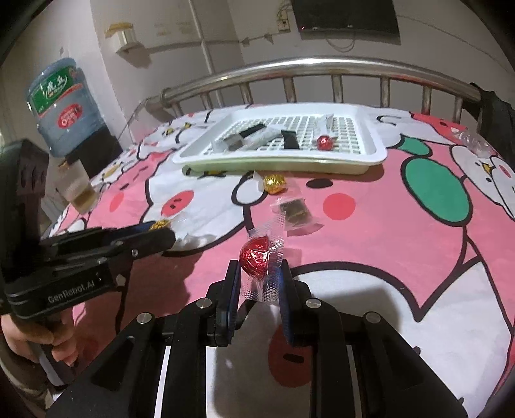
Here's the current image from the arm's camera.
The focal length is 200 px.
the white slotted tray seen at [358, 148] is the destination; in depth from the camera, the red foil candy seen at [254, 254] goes farther
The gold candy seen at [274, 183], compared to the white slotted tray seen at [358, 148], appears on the left side in the image.
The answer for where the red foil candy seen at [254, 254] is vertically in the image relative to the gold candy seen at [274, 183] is down.
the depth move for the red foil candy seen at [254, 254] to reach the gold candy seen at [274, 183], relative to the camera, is farther
